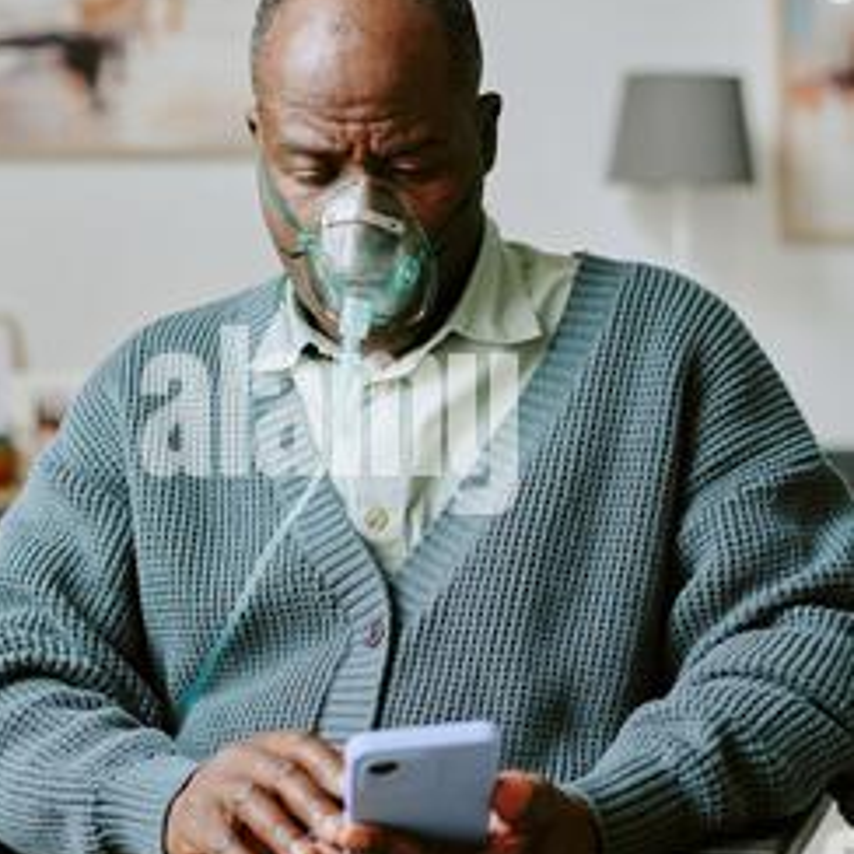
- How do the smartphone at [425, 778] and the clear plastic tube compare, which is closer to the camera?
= smartphone
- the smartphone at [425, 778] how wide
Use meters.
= 0.08
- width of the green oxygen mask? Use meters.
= 0.11
